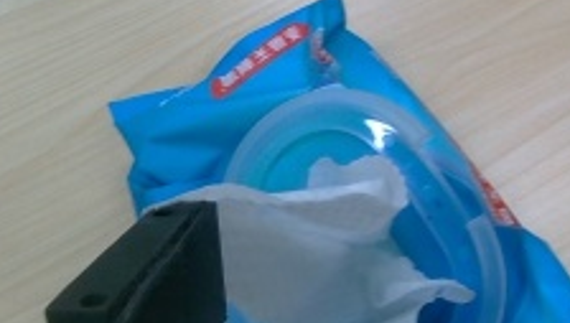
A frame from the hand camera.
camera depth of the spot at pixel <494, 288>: 14.5cm
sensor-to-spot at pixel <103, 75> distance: 29.3cm
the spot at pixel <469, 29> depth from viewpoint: 27.4cm
